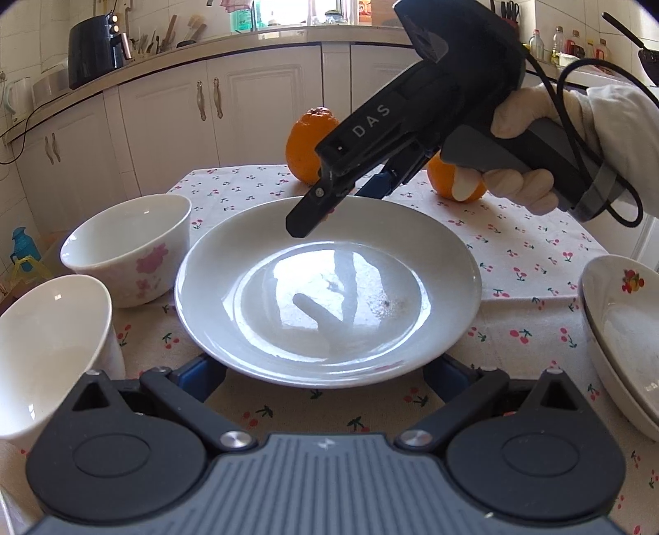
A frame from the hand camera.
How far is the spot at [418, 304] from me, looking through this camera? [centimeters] 18.0 centimeters
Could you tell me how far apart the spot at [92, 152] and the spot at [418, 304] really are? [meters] 1.351 meters
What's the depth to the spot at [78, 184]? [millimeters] 992 millimeters
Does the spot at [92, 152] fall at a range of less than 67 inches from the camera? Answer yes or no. Yes
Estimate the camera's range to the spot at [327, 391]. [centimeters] 14.7 centimeters
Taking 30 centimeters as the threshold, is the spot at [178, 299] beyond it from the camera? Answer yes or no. No
